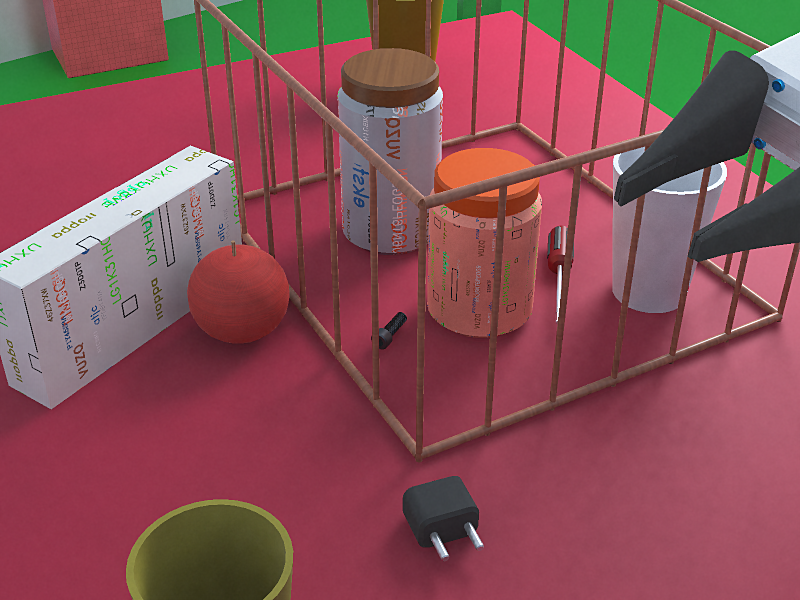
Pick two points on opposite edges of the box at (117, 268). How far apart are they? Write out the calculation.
Real span: about 9.7 cm
Opposite edges: (76, 210), (161, 330)
Span in the image = sqrt((161 - 76)^2 + (330 - 210)^2) = 147 px
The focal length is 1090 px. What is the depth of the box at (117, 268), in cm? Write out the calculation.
Distance = focal length * real span / span in the image = 1090 * 9.7 / 147 = 71.9 cm
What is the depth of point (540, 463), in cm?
61.7
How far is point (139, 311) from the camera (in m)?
0.689
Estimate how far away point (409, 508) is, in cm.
56.7
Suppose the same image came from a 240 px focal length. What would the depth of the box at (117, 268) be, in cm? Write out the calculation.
Distance = focal length * real span / span in the image = 240 * 9.7 / 147 = 15.8 cm
